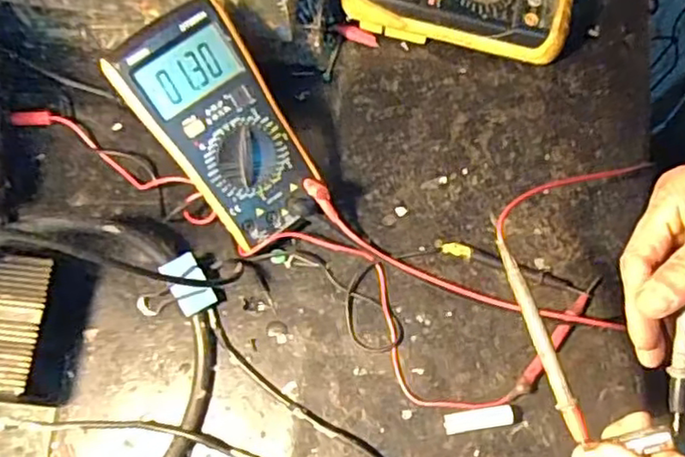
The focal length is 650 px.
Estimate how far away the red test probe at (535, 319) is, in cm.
39.5
